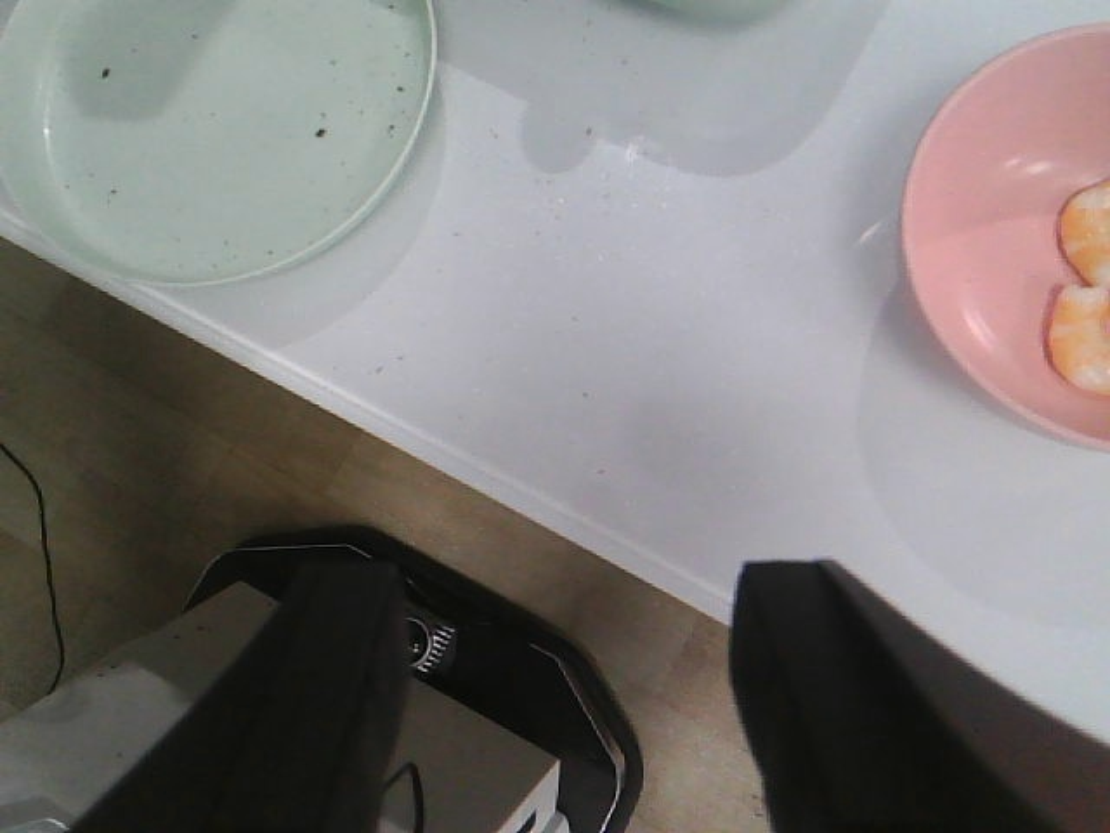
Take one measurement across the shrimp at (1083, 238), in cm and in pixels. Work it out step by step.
Physical span ~ 3.2 cm
Edges: (1083, 190), (1083, 278)
Span in the image = 278 - 190 = 88 px
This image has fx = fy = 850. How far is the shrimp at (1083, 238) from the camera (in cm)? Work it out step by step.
Depth = focal length * physical span / span in the image = 850 * 3.2 / 88 = 30.9 cm
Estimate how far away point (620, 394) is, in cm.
31.9
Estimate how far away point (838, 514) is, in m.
0.303
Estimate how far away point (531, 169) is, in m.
0.340
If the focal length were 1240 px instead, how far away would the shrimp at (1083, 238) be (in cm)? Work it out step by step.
Depth = focal length * physical span / span in the image = 1240 * 3.2 / 88 = 45.1 cm
